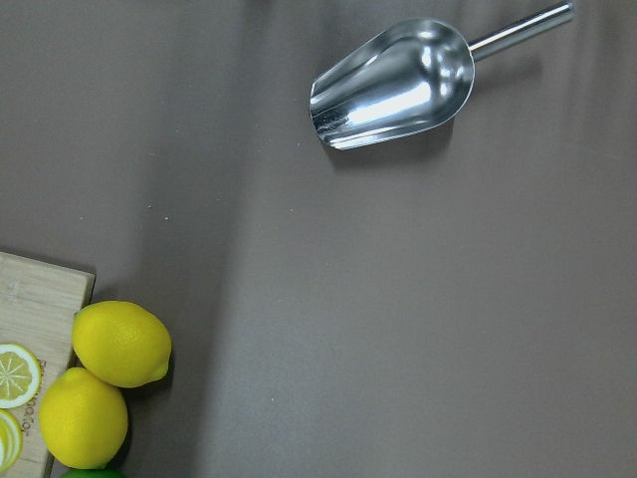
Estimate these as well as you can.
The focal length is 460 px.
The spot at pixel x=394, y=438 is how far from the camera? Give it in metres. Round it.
0.44 m
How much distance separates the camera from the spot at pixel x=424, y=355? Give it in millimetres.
443 mm
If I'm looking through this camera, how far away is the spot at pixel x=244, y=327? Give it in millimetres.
438 mm
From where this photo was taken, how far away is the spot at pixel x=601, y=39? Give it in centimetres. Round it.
45 cm
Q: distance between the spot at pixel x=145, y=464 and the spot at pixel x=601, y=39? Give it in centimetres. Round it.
60 cm
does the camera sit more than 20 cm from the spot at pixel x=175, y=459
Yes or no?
Yes
